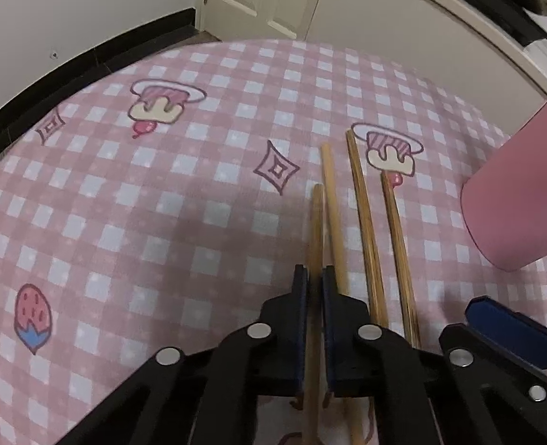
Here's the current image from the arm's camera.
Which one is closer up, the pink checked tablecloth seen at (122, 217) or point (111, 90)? the pink checked tablecloth seen at (122, 217)
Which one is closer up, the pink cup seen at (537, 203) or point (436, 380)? point (436, 380)
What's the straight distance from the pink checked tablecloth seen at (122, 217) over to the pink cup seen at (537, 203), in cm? 21.6 centimetres
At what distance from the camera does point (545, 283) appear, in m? 0.155 metres
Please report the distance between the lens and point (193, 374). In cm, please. 7.2 centimetres
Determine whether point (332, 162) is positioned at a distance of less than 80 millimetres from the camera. nope
